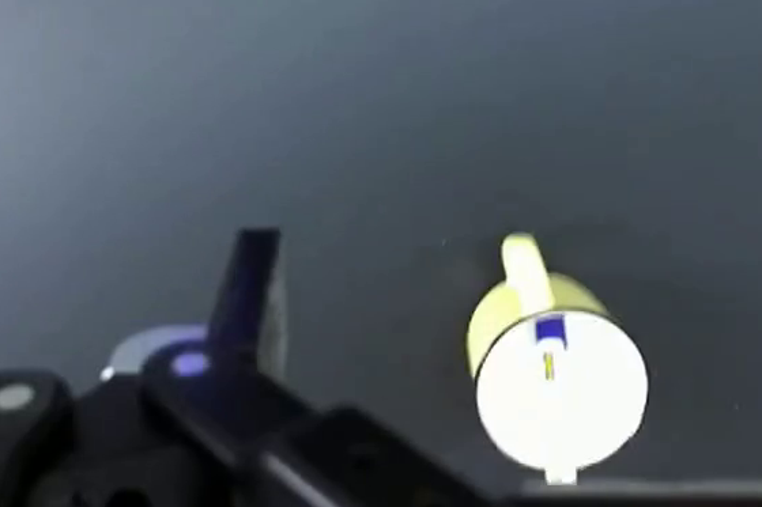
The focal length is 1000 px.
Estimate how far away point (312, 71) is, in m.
0.59
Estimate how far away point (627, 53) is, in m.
0.59
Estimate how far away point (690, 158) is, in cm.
60.6
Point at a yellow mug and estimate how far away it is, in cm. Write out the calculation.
Location: (600, 398)
Edges: (482, 423), (600, 305)
Size in pixels = sqrt((600 - 482)^2 + (423 - 305)^2) = 167 px
Real size ≈ 9.4 cm
Distance = focal length * real size / size in pixels = 1000 * 9.4 / 167 = 56.3 cm
